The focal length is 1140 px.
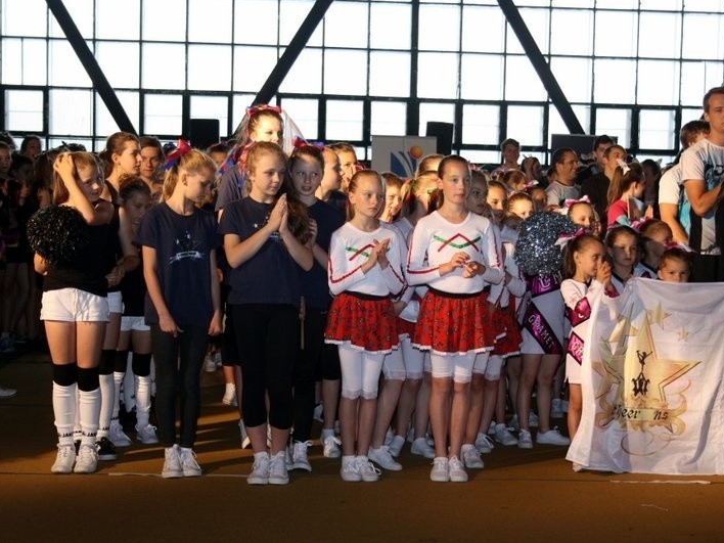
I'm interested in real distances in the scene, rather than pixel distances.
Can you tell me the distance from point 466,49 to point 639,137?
13.6 ft

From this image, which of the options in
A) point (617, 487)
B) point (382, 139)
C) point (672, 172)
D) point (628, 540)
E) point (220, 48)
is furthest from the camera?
point (220, 48)

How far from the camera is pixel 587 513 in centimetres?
554

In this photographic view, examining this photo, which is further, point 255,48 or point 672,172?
point 255,48

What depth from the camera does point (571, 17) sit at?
78.4 ft

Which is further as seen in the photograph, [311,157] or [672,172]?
[672,172]

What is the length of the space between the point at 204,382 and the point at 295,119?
14.2 metres

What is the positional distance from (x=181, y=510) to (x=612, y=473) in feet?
8.03

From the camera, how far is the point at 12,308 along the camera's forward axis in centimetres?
1141

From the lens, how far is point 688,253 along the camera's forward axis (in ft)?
22.9

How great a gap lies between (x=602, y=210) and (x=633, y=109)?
14191mm

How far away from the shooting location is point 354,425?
246 inches

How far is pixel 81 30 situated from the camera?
76.2ft

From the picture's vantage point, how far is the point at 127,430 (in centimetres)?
752

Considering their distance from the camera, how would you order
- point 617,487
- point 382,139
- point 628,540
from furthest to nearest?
point 382,139
point 617,487
point 628,540

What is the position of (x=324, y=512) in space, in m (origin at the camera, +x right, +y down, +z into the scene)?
(-0.18, 1.16, 5.49)

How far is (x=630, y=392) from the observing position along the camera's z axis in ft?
21.3

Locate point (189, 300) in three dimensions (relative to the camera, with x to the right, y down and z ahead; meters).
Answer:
(-0.93, 0.15, 6.20)

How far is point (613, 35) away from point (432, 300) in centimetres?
1900

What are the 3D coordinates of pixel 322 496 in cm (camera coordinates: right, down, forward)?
(-20, 115, 583)

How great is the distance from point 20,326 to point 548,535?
8.01 m

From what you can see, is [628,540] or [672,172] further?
[672,172]

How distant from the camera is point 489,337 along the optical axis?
627cm
